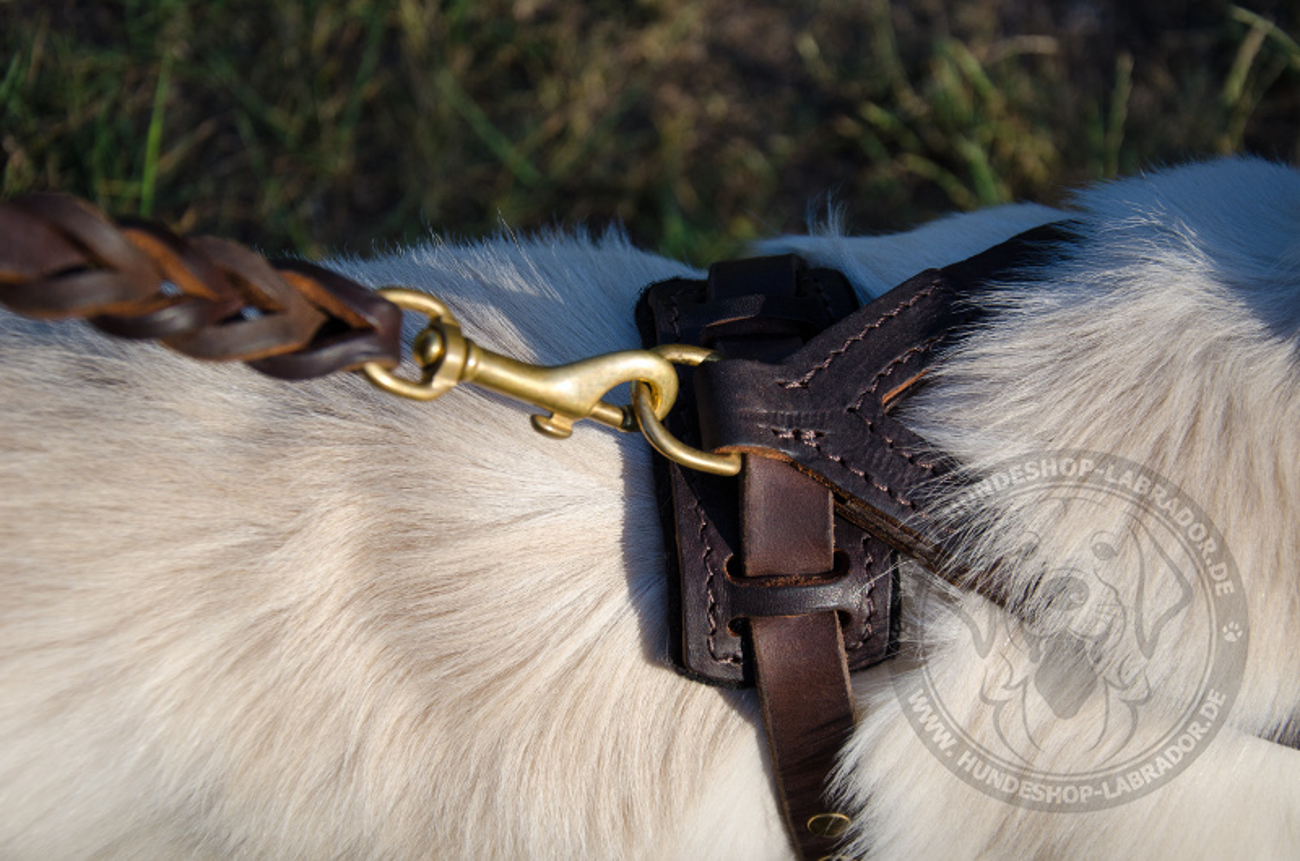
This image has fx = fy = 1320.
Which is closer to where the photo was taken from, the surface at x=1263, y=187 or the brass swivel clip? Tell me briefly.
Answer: The brass swivel clip, I think.
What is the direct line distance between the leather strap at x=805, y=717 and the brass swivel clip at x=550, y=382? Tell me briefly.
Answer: About 136 mm.
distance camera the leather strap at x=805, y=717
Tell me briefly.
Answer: Approximately 421 mm.
